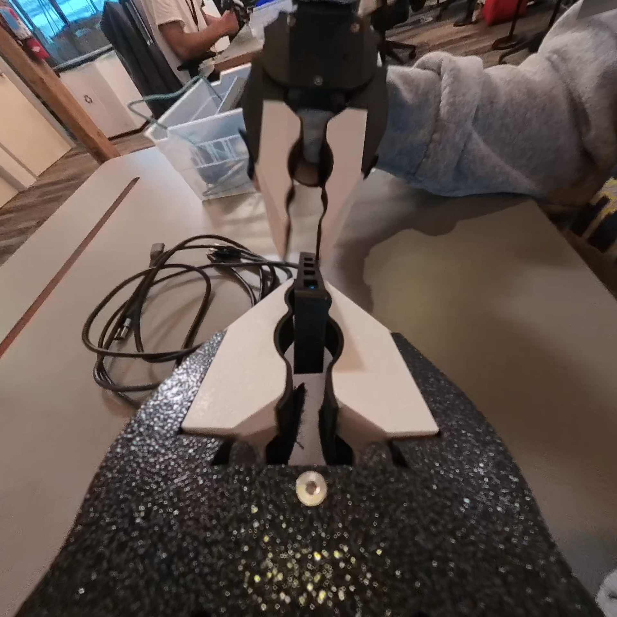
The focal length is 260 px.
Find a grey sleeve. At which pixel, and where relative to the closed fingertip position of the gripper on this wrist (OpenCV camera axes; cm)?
[500,116], offset (16.1, -14.5, 6.5)

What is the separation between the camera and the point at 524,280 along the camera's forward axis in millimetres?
201

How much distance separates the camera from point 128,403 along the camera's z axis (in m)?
0.220

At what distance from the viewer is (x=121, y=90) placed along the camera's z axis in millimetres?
3278

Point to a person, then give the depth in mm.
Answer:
[186, 30], 1400 mm

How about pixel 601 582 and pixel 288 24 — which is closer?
pixel 601 582

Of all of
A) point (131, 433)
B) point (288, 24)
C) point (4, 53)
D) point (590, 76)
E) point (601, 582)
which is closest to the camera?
point (131, 433)

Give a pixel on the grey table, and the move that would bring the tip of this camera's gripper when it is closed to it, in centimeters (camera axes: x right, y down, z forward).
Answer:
(467,333), offset (11.5, 3.4, 3.6)

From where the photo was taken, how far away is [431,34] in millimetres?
2851

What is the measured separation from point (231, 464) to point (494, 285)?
227 millimetres

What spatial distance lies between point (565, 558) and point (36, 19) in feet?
20.525

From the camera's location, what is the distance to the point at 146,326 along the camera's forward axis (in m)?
0.272

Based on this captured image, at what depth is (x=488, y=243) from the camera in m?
0.229

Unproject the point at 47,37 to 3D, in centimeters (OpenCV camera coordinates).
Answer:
(-345.0, -358.2, 342.5)

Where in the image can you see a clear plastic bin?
(200, 143)

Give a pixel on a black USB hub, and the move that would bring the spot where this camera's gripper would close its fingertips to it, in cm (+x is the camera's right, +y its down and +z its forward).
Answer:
(308, 333), offset (0.0, 2.4, -5.8)

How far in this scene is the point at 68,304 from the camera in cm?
32.7

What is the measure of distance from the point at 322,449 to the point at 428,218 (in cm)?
23.7

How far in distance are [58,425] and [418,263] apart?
1.142 feet

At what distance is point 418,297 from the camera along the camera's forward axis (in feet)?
0.704

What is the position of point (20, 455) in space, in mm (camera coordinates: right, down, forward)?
(-242, 123, 217)

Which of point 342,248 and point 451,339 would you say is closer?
point 451,339
